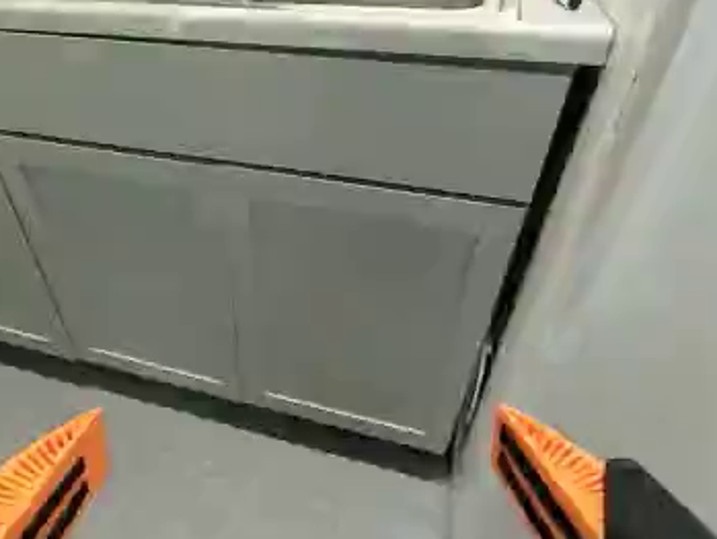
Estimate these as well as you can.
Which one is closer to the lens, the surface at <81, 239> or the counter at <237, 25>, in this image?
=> The counter at <237, 25> is the nearer one.
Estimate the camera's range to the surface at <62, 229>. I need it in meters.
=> 0.927 m.
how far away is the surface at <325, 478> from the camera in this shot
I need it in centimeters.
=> It's roughly 103.1 cm from the lens.
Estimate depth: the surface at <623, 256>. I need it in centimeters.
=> Estimated at 53.4 cm.
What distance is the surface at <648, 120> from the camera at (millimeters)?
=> 460 mm or so.
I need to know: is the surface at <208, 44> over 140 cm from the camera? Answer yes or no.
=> no
